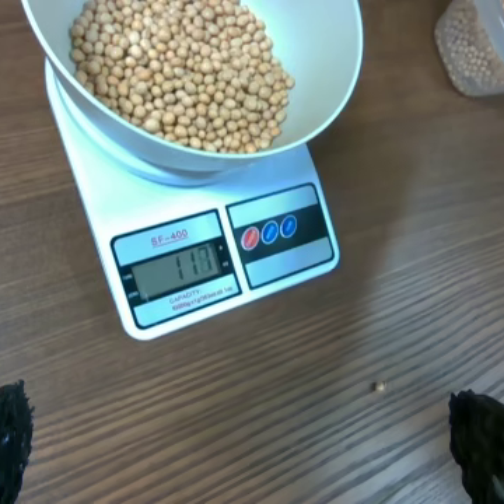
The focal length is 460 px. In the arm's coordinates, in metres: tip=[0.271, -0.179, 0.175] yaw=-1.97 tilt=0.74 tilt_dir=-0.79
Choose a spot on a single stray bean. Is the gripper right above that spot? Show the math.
Single stray bean: pixel (377, 388)
Where the gripper would land: (143, 374)
Gap right in the image ≈ 0.164 m
Gap up in the image ≈ -0.011 m
Image right, in the arm's axes = (cos(yaw), sin(yaw)) = (cos(-1.97), sin(-1.97)) = (-0.389, -0.921)
Image up, in the arm's axes = (-sin(yaw), cos(yaw)) = (0.921, -0.389)
Move = gap right × image right + gap up × image up = 0.164 × (-0.389, -0.921) + (-0.011) × (0.921, -0.389) = (-0.074, -0.147) m
Target = tip + move = (0.271, -0.179) + (-0.074, -0.147) = (0.197, -0.326) m
Distance to move = √((-0.074)² + (-0.147)²) = 0.165 m
Lined up (within 0.02 m)? 0.165 ≥ 0.02, so no
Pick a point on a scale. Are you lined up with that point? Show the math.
Scale: pixel (286, 231)
Where the gripper would land: (143, 374)
Gap right in the image ≈ 0.085 m
Gap up in the image ≈ 0.091 m
Image right, in the arm's axes = (cos(yaw), sin(yaw)) = (cos(-1.97), sin(-1.97)) = (-0.389, -0.921)
Image up, in the arm's axes = (-sin(yaw), cos(yaw)) = (0.921, -0.389)
Move = gap right × image right + gap up × image up = 0.085 × (-0.389, -0.921) + 0.091 × (0.921, -0.389) = (0.051, -0.114) m
Target = tip + move = (0.271, -0.179) + (0.051, -0.114) = (0.322, -0.293) m
Distance to move = √(0.051² + (-0.114)²) = 0.125 m
Lined up (within 0.02 m)? 0.125 ≥ 0.02, so no
